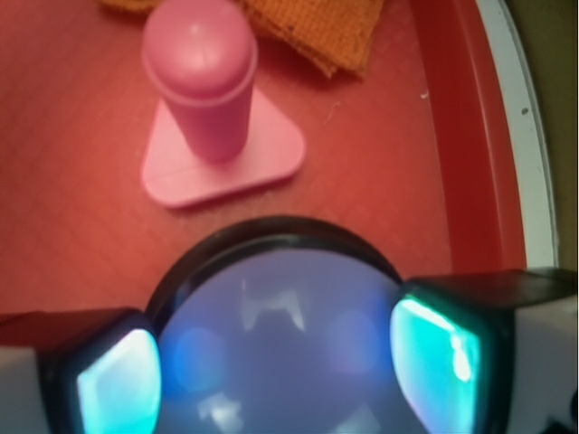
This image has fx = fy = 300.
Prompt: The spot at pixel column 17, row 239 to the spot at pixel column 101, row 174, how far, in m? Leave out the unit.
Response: 0.035

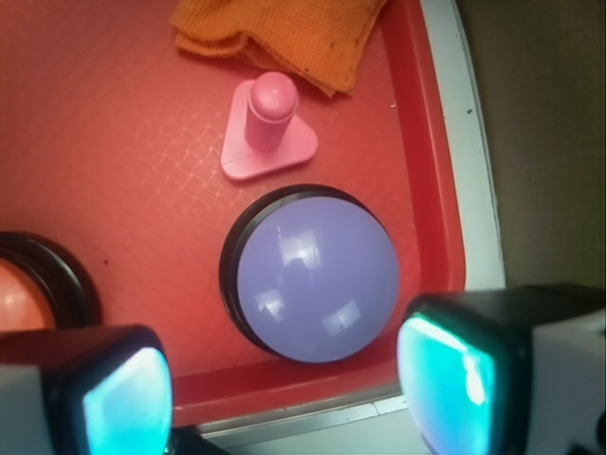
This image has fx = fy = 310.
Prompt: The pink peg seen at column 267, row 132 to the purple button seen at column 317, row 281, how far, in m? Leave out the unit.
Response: 0.062

